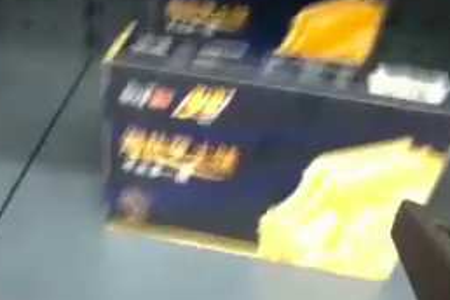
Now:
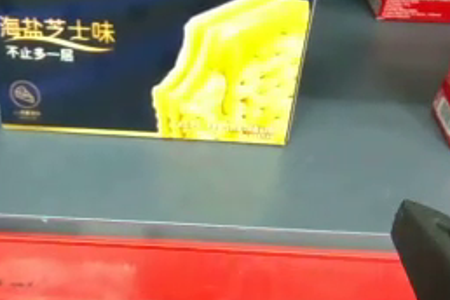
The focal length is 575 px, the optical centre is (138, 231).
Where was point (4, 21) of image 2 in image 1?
[126, 139]
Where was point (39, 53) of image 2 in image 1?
[154, 172]
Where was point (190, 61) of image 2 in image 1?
[306, 197]
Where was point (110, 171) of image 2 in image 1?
[209, 292]
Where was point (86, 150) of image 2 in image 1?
[186, 264]
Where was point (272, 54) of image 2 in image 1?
[389, 202]
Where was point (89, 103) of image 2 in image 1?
[195, 219]
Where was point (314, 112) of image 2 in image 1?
hidden
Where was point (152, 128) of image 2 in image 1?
[253, 249]
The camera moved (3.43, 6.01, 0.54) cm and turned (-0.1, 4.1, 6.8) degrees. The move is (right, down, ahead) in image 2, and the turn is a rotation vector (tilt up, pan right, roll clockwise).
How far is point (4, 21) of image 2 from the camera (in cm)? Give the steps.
Match in image 1: (126, 139)
Lens distortion: small
With the camera's turn undone = (126, 139) rotated by (0.1, -4.1, -6.8) degrees = (74, 142)
Shift in y = 142 - 21 = 121 px
Pixels from centre = 142 - 231 = -89 px
Depth = (focal length * move down - pixels from centre * move ahead) / shift = (575 * 6.01 - (-89) * 0.54) / 121 = (3455.75 - (-48.06)) / 121 = 3503.81 / 121 = 29.0 cm
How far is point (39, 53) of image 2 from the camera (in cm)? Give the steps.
Match in image 1: (154, 172)
Lens distortion: small
With the camera's turn undone = (154, 172) rotated by (0.1, -4.1, -6.8) degrees = (106, 172)
Shift in y = 172 - 53 = 119 px
Pixels from centre = 172 - 231 = -59 px
Depth = (focal length * move down - pixels from centre * move ahead) / shift = (575 * 6.01 - (-59) * 0.54) / 119 = (3455.75 - (-31.86)) / 119 = 3487.61 / 119 = 29.3 cm
